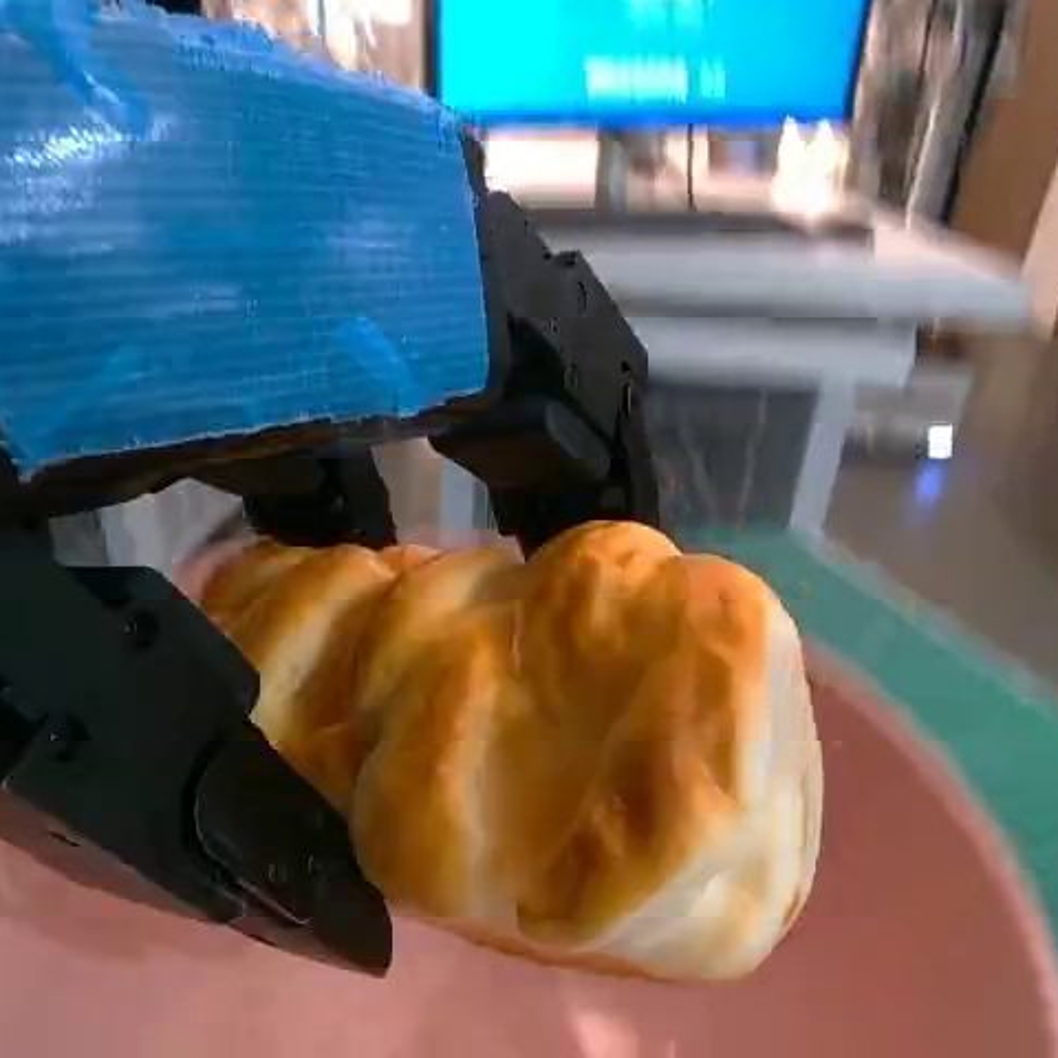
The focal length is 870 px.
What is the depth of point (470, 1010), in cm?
20.8
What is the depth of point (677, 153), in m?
1.069
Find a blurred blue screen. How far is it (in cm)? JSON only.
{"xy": [649, 60], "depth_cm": 96.2}
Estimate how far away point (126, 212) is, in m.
0.060
